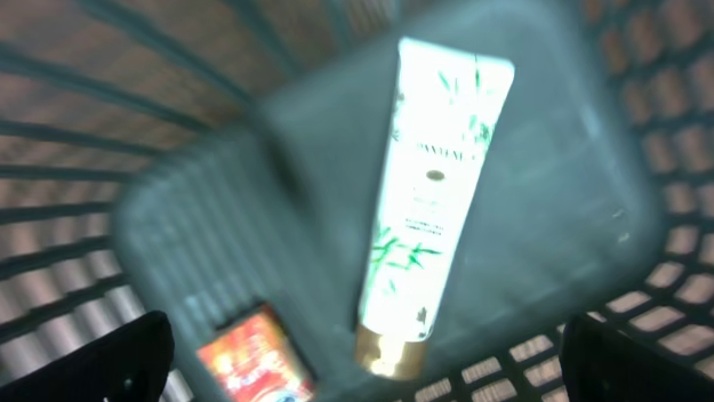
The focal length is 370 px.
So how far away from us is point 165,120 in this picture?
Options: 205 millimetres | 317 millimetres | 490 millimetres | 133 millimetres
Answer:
205 millimetres
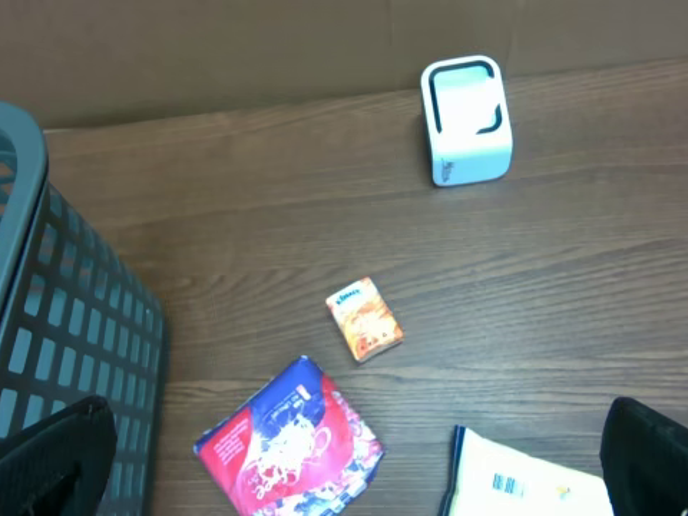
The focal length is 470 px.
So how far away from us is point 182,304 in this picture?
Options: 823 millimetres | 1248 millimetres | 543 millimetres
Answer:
543 millimetres
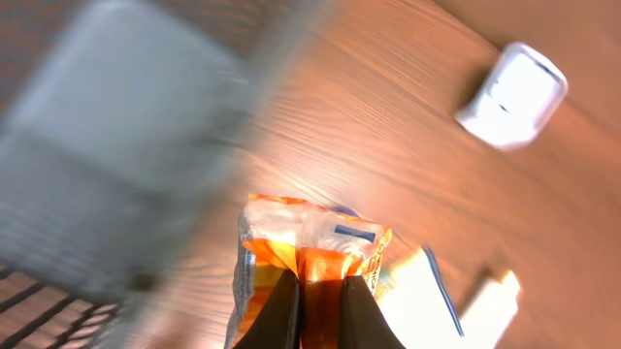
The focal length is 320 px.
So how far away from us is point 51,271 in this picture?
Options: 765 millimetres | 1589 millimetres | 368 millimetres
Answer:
368 millimetres
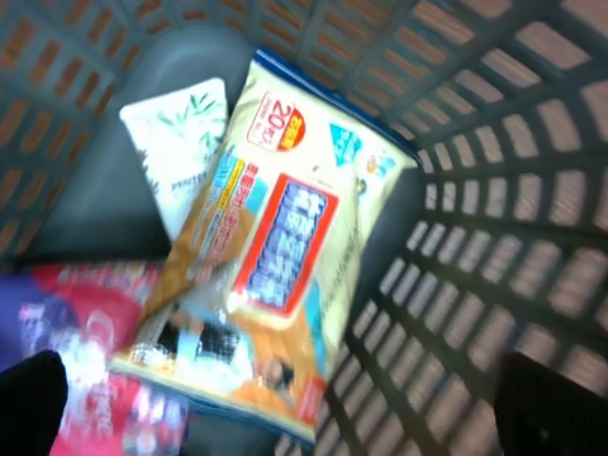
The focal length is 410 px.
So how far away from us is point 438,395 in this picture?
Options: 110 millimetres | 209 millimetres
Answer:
209 millimetres
